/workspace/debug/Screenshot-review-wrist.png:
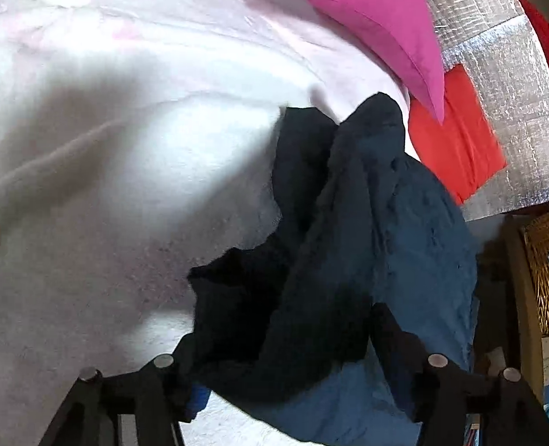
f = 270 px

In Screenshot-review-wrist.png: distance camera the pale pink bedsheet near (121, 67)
Around 136 mm
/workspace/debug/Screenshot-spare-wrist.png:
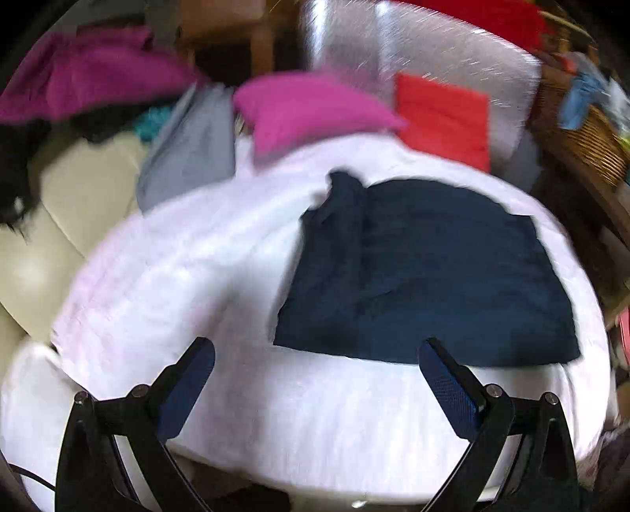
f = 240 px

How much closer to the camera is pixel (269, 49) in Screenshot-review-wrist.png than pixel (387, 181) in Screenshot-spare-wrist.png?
125 mm
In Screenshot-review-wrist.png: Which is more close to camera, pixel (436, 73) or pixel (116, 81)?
Pixel (116, 81)
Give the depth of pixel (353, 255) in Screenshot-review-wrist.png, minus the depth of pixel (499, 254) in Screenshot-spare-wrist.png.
-169 mm
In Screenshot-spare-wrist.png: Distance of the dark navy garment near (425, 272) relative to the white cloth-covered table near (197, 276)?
Around 318 mm
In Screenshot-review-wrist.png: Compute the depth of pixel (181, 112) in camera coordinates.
Around 161 mm
